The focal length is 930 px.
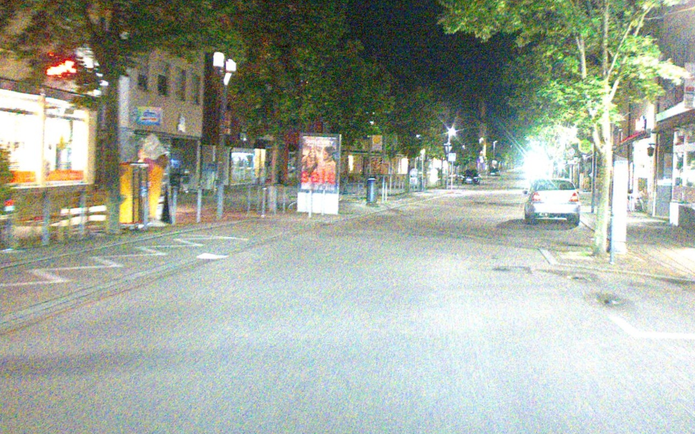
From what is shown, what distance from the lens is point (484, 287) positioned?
41.6 ft

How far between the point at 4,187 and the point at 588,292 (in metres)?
9.34

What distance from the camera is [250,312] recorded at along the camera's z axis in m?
10.0

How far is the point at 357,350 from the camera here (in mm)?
8098

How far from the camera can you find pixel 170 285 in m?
12.1

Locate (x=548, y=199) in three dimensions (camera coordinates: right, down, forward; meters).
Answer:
(6.40, -0.52, 29.31)

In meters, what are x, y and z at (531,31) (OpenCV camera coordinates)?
(3.82, -3.67, 18.95)

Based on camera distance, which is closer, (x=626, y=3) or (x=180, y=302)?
(x=180, y=302)

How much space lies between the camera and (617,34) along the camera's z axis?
19.1 m

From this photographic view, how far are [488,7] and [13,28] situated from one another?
12650mm

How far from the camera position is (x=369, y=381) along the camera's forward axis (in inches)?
275

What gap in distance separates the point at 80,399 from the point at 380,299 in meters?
5.39

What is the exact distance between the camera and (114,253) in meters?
16.1

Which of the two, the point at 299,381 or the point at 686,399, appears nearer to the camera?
the point at 686,399

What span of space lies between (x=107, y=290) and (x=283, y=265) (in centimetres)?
359

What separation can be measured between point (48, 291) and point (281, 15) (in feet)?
66.1

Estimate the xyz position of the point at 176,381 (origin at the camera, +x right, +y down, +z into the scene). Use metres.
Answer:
(-1.21, 1.12, 6.80)

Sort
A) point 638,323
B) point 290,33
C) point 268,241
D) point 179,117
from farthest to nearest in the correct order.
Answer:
point 179,117 → point 290,33 → point 268,241 → point 638,323

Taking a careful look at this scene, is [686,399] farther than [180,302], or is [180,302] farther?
[180,302]

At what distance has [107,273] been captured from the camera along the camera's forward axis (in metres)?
13.3

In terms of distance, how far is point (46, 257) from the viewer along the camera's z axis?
14.8 meters

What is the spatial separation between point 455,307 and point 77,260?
262 inches

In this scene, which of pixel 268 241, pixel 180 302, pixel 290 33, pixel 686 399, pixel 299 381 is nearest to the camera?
pixel 686 399
